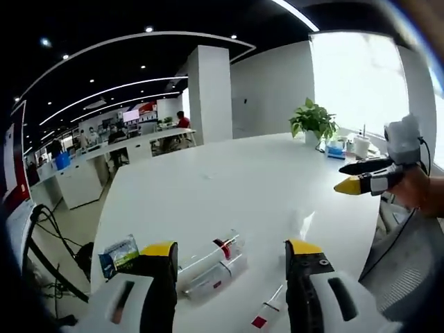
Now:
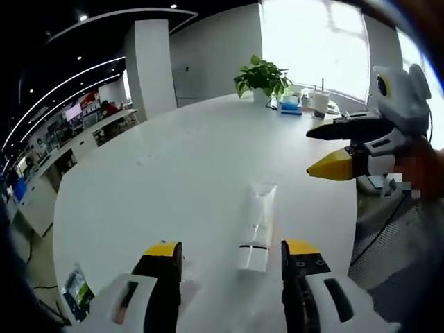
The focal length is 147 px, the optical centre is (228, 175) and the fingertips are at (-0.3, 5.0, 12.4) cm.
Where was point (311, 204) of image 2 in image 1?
[339, 227]
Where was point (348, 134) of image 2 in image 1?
[365, 170]
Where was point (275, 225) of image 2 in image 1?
[307, 237]
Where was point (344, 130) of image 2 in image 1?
[363, 167]
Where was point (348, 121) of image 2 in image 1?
[366, 161]
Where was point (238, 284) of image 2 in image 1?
[266, 284]
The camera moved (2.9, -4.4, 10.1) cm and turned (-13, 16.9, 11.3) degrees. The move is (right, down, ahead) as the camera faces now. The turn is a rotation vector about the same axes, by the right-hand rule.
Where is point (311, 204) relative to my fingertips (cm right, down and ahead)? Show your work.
Match in image 1: (339, 227)
Lens distortion: too large to triangulate
Depth by eye: about 25.3 cm
Right of the camera: about 16.4 cm
Down from the camera: about 5.7 cm
From the fingertips = (right, down, depth) - fingertips = (16.4, 5.7, 25.3) - (-0.3, 5.0, 12.4) = (16.7, 0.7, 12.9) cm
Is that point where the fingertips would close? no
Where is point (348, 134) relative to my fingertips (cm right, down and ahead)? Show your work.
Match in image 1: (365, 170)
Lens distortion: too large to triangulate
Depth by eye: about 14.5 cm
Right of the camera: about 16.4 cm
Down from the camera: about -5.5 cm
From the fingertips = (right, down, depth) - fingertips = (16.4, -5.5, 14.5) - (-0.3, 5.0, 12.4) = (16.7, -10.5, 2.1) cm
Is that point where the fingertips would close? no
